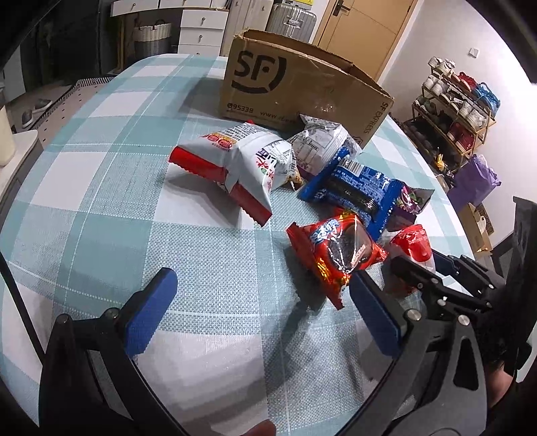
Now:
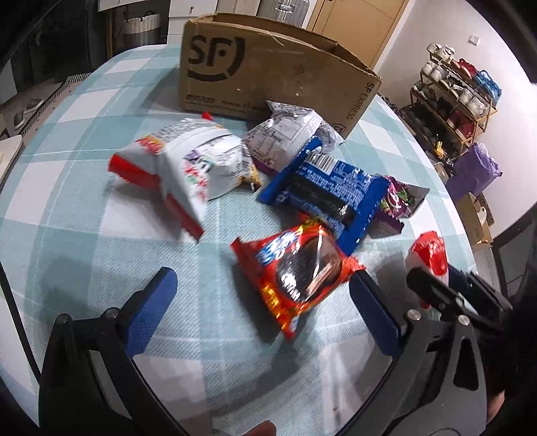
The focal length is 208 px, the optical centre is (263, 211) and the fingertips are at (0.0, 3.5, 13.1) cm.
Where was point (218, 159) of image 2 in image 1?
[280, 158]
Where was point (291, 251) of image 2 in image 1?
[336, 233]
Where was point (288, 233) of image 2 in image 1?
[332, 220]
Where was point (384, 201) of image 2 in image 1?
[399, 199]
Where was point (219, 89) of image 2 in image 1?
[259, 100]
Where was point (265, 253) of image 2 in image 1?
[317, 235]
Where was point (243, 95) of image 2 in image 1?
[280, 108]
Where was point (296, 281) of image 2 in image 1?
[342, 257]
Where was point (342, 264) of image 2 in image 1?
[372, 246]
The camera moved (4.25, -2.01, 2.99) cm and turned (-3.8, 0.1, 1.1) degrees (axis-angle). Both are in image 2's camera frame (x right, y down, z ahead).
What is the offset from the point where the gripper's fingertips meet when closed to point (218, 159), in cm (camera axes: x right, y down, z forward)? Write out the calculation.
In image 1: (280, 158)
Lens distortion: small
Without the rotation = (280, 158) rotated by (3.8, -0.1, -1.1) degrees = (279, 143)
Shift in x = 279 - 218 = 61 px
Pixels from centre = 279 - 263 = 16 px
Depth = (focal length * move right - pixels from centre * move ahead) / shift = (208 * 4.25 - 16 * 2.99) / 61 = (884 - 47.84) / 61 = 836.16 / 61 = 13.7 cm
Right of the camera: about -3.1 cm
Down from the camera: about -3.5 cm
Offset = (right, down, depth) - fingertips = (-3.1, -3.5, 13.7) - (0.0, 3.5, 13.1) = (-3.1, -7.0, 0.6) cm
Between the fingers? no
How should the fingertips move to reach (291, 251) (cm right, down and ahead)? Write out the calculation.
In image 1: (336, 233)
Lens distortion: too large to triangulate
Depth by eye: about 13.6 cm
Right of the camera = (x - centre x) * depth / focal length = (291 - 263) * 13.6 / 208 = 1.8 cm
Down from the camera = (y - centre y) * depth / focal length = (251 - 211) * 13.6 / 208 = 2.6 cm
Offset = (right, down, depth) - fingertips = (1.8, 2.6, 13.6) - (0.0, 3.5, 13.1) = (1.8, -0.9, 0.5) cm
Between the fingers? maybe
